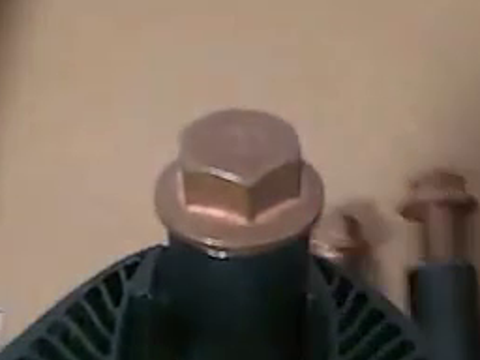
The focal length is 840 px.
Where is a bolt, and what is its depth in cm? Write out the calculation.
Position in the image: (441, 205)
Edge pixels: (424, 175), (463, 258)
Span in the image = √((463 − 424)² + (258 − 175)²) = 92 px
Real span ≈ 2.3 cm
Distance = focal length × real span / span in the image = 840 × 2.3 / 92 = 21.0 cm
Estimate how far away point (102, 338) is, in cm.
10.6
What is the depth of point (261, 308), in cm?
11.1
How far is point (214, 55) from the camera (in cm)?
26.4
